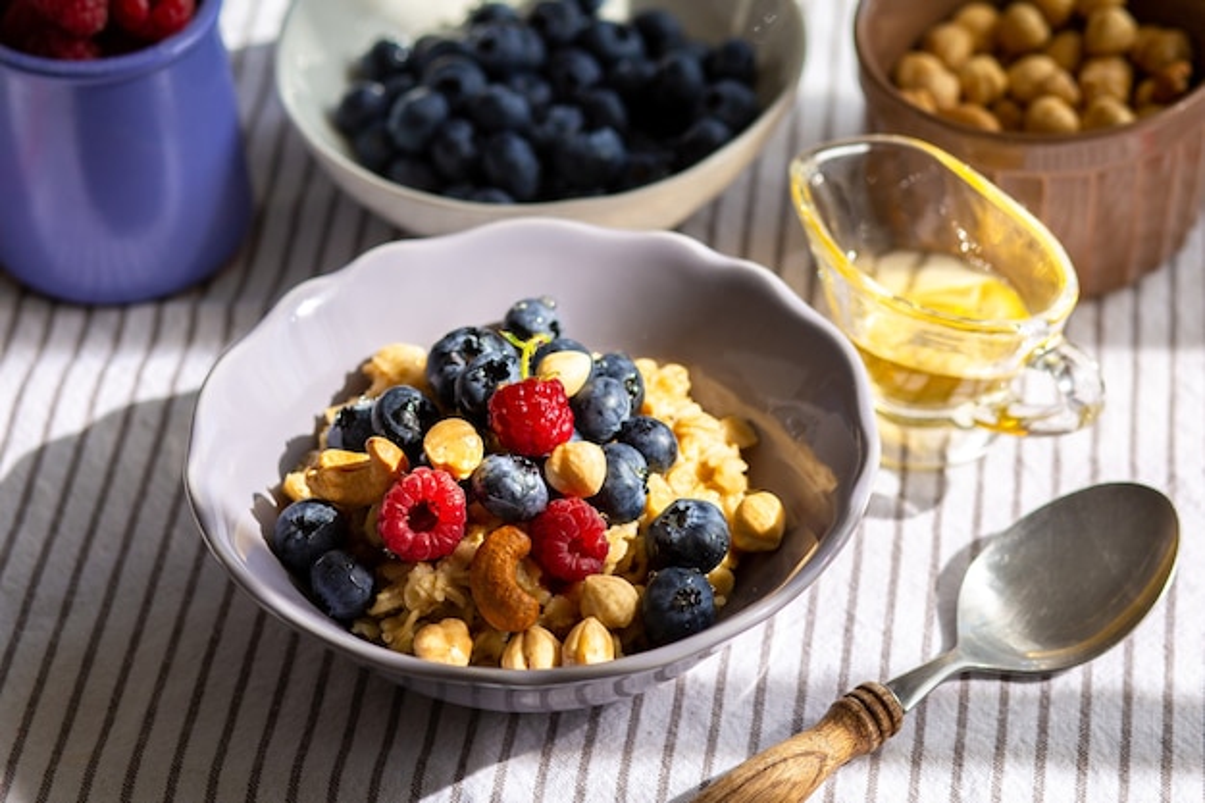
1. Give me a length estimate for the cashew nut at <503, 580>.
Approximately 2.3 cm
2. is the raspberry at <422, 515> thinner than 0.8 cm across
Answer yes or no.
No
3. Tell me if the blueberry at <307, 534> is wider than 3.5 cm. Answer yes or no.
No
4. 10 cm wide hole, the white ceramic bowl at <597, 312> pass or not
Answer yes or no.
No
